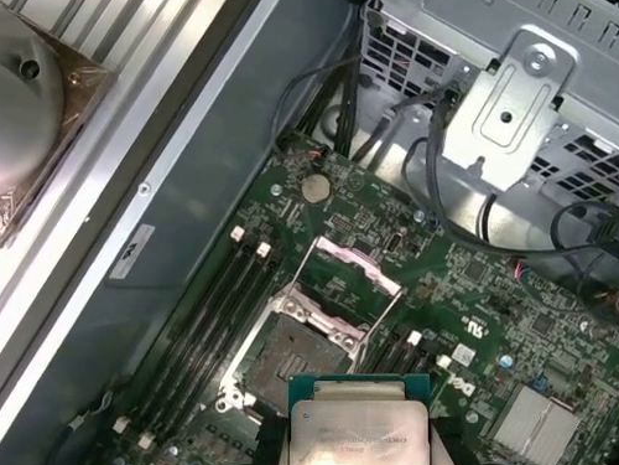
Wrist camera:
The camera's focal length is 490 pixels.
The actual distance between point (203, 216) and point (213, 283) is close to 6.2 centimetres.
The actual distance between point (292, 200) and point (296, 445) is close to 21.4 centimetres.
The actual distance between point (275, 365) and point (535, 98) is close to 22.8 centimetres.
Point (275, 365) is at a depth of 33.0 centimetres.
Relative to the camera, point (203, 216) sits at a depth of 29.7 centimetres.
The camera sees point (292, 200) at a depth of 34.5 centimetres.
